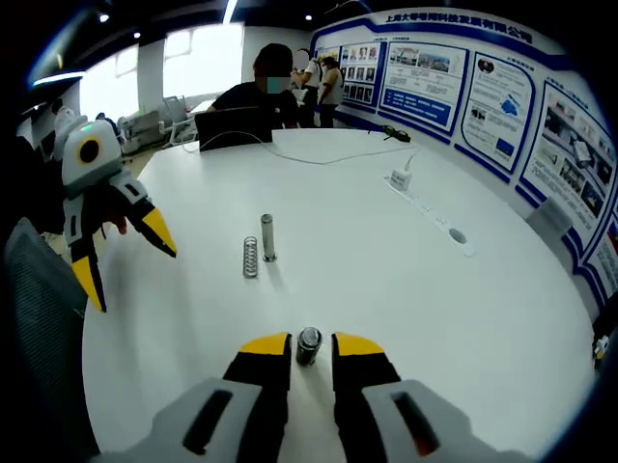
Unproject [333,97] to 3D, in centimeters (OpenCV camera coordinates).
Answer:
(28.8, -191.1, 227.3)

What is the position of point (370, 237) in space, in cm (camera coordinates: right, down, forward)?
(8.0, -0.1, 27.4)

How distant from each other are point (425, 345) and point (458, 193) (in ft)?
1.591

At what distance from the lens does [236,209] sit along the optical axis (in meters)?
0.294

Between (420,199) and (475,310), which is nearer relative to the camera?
(475,310)

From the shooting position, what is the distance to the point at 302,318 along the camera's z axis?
0.587 ft

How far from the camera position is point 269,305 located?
0.186m

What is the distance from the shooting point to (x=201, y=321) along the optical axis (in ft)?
0.527

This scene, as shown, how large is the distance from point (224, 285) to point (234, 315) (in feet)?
0.123

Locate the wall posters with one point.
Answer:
[454,81]

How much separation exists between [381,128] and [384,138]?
2074 mm

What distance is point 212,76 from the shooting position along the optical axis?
2.801 metres

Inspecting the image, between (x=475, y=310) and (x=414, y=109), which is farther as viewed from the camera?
(x=414, y=109)

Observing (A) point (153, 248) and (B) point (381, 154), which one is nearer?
(A) point (153, 248)

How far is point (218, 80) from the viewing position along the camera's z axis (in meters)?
2.924

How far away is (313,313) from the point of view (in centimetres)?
18.5

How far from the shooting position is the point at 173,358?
0.416 ft

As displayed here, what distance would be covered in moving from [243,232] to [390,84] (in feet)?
9.324
